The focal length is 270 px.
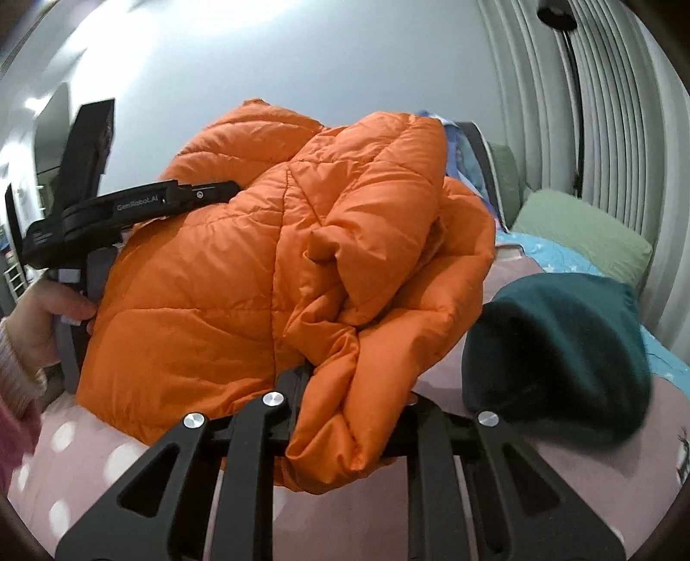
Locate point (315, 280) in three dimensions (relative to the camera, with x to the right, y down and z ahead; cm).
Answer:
(-0.9, 0.0, 9.1)

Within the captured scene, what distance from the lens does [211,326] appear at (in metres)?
0.097

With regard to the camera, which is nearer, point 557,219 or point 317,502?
point 317,502

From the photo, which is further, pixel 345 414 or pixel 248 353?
pixel 248 353

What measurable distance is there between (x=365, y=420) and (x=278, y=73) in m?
1.309

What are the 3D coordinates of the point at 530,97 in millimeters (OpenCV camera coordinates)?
(824, -797, 722)

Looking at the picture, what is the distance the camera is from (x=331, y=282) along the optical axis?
92 mm

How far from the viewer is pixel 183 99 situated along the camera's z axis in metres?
0.924

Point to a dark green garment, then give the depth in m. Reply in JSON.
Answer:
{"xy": [560, 362], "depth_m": 0.163}

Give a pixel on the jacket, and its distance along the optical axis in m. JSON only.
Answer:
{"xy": [242, 268], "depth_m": 0.100}

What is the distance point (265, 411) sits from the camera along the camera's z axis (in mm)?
69

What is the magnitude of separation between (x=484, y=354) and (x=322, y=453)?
0.722 feet

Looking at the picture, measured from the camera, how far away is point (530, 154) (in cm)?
88.2

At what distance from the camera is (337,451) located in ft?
0.204

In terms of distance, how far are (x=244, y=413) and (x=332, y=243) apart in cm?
6.0

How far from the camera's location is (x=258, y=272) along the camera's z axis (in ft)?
0.330

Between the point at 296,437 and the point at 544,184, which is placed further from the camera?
the point at 544,184

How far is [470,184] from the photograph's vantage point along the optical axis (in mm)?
835

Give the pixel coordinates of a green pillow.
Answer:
[581, 233]

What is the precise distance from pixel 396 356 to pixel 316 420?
2.9 cm
